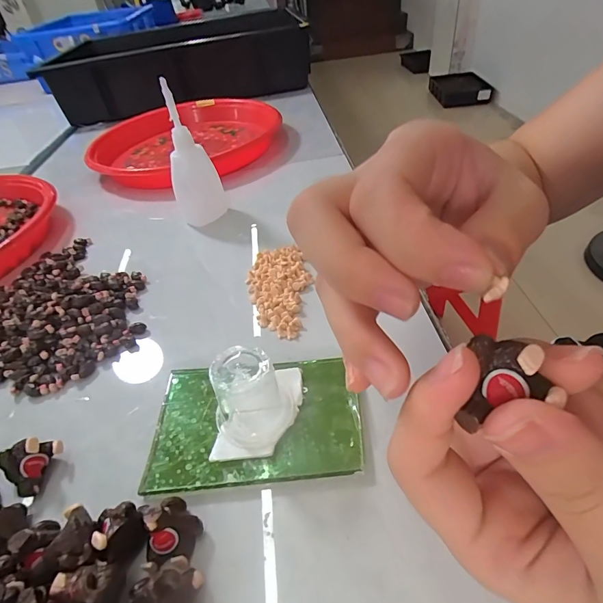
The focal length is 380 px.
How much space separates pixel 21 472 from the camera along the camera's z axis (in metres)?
0.17

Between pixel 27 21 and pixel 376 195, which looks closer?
pixel 376 195

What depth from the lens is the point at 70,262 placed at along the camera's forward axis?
319 millimetres

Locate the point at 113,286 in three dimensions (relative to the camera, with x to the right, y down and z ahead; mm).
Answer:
(-138, -11, 281)

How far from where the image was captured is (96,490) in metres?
0.18

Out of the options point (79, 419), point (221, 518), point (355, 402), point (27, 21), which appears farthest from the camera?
point (27, 21)

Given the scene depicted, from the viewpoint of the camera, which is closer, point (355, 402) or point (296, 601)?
point (296, 601)

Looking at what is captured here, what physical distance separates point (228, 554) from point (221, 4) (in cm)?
234.7

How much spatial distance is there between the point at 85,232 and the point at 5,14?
1.39 m

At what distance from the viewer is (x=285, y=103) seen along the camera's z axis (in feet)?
2.06

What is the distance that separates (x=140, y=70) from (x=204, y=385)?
1.987 feet

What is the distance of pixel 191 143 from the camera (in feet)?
1.03

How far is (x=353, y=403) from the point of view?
0.624 ft

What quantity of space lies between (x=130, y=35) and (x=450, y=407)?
96.6cm

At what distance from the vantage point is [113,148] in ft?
1.64

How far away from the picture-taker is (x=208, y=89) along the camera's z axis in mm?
684

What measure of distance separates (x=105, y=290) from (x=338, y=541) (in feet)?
0.73

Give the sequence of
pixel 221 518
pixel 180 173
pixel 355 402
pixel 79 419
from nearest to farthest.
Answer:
pixel 221 518
pixel 355 402
pixel 79 419
pixel 180 173

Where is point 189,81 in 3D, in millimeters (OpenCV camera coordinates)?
(-191, -374, 647)

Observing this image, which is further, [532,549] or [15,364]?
[15,364]

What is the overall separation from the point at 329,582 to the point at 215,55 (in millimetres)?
692

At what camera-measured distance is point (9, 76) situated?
0.95 metres

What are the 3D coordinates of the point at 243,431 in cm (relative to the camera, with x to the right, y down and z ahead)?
(-2.8, 6.2, 18.3)
